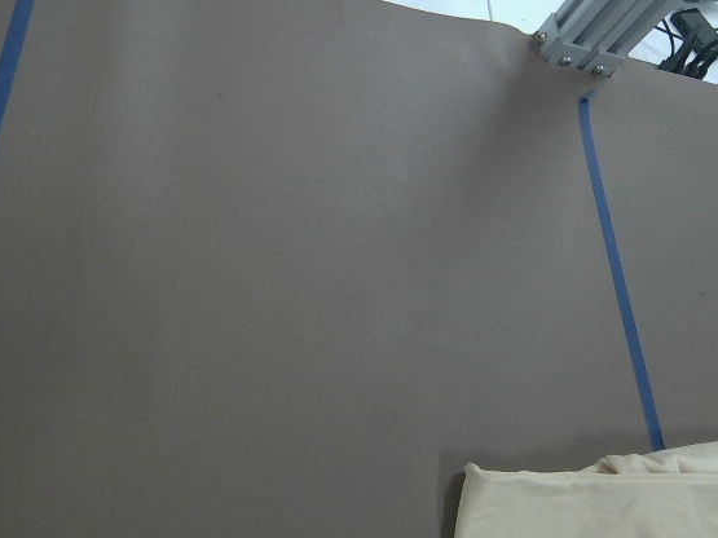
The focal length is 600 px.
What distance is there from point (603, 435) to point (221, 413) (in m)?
0.23

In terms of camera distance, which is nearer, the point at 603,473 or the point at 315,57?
the point at 603,473

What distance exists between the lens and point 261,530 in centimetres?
28.1

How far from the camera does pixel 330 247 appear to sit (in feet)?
1.17

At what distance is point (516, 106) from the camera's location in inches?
17.89

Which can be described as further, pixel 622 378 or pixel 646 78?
pixel 646 78

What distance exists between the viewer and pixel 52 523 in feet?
0.84

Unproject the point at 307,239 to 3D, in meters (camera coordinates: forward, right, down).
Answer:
(0.353, -0.030, -0.017)

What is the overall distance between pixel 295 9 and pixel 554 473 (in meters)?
0.34

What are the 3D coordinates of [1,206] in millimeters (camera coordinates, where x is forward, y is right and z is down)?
(303, -182, -32)

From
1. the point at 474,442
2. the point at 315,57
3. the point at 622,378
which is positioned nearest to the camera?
the point at 474,442

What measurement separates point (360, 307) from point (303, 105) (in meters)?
0.14

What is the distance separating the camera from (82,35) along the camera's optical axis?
35.8 centimetres

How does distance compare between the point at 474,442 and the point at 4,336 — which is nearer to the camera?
the point at 4,336

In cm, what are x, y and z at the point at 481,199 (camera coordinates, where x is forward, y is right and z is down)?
(40.8, 8.3, -4.7)

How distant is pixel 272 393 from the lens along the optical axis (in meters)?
0.31

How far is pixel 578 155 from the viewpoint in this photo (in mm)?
455

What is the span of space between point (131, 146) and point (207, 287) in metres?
0.10

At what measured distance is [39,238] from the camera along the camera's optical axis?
30.3 cm

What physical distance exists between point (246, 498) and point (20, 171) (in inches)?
8.10

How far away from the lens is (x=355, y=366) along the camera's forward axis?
0.33 metres

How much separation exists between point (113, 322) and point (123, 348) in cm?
1.5

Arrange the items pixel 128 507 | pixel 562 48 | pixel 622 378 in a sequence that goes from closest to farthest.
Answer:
pixel 128 507
pixel 622 378
pixel 562 48
